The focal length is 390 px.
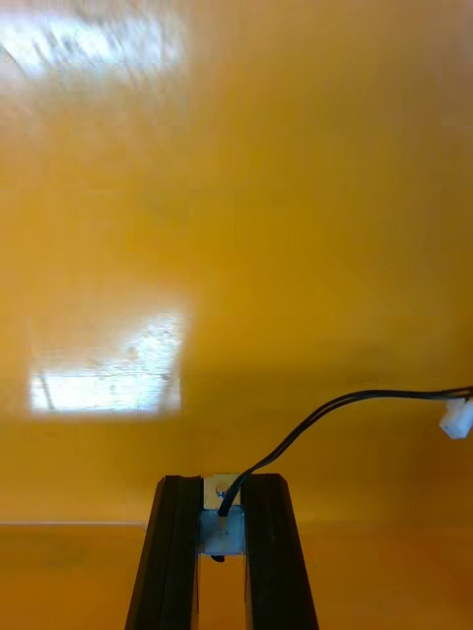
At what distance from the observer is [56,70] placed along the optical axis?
7.0cm

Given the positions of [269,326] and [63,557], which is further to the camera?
[63,557]

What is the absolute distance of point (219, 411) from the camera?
11.2cm

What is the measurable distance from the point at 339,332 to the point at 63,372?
7.5cm

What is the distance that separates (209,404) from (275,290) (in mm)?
40

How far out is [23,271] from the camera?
0.090 m

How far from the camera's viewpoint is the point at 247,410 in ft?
0.368

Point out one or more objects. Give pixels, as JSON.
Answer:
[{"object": "white plug", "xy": [458, 418]}, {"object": "black cable", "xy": [305, 424]}]

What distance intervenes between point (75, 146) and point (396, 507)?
0.148 meters

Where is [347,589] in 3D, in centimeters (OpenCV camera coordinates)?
(3.9, 9.2, 12.4)

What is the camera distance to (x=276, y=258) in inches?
3.48

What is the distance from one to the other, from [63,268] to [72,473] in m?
0.076

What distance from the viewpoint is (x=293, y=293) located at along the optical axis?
0.093 meters

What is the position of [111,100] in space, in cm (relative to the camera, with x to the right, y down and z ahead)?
(-2.2, -3.9, 7.3)

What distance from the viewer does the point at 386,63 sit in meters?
0.069

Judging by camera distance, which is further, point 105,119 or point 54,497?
point 54,497

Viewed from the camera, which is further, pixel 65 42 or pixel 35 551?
pixel 35 551

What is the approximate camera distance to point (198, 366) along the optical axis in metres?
0.104
